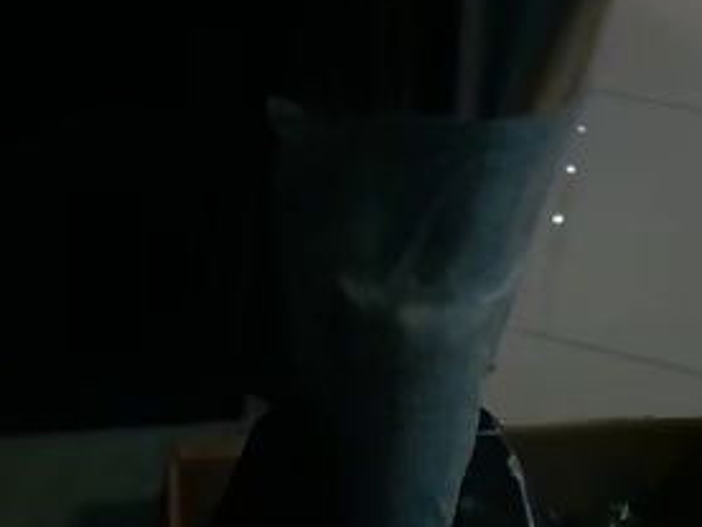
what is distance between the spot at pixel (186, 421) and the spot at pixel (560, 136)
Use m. 0.956
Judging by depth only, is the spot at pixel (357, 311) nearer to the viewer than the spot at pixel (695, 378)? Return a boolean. True
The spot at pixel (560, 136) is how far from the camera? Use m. 0.062
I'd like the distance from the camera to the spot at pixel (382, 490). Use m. 0.069
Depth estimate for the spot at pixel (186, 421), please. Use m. 0.989
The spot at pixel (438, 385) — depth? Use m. 0.064
